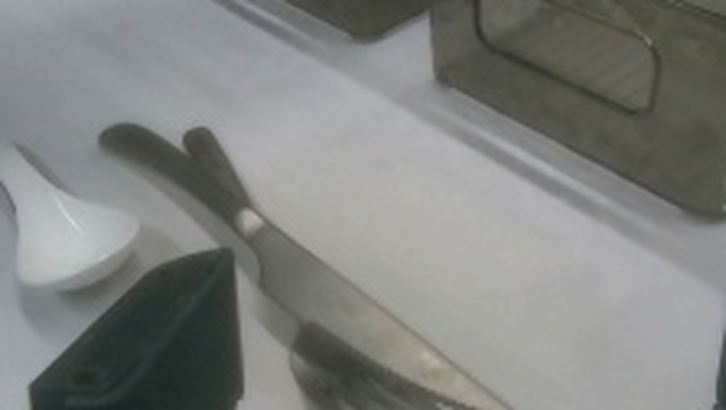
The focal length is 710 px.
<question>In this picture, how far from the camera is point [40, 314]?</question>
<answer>0.252 m</answer>
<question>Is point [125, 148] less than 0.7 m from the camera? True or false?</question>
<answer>true</answer>
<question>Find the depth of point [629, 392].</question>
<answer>0.201 m</answer>
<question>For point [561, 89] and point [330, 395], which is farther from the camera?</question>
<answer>point [561, 89]</answer>
